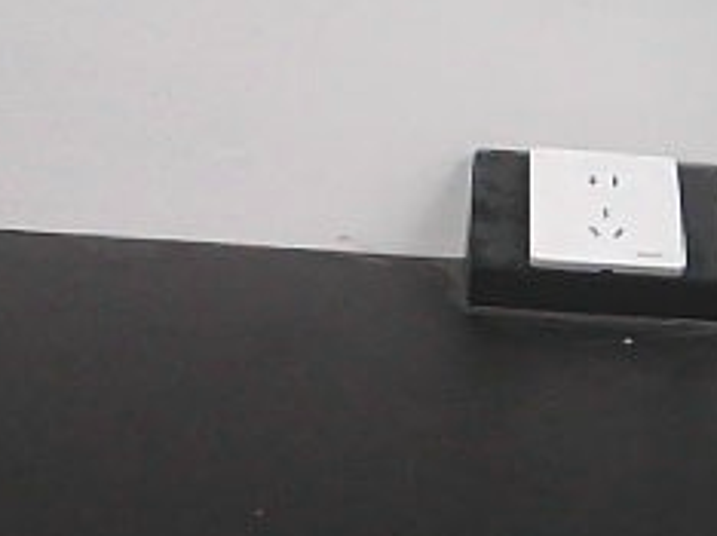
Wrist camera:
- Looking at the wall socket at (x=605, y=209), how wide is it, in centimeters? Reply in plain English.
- Best guess: 8.5 cm.
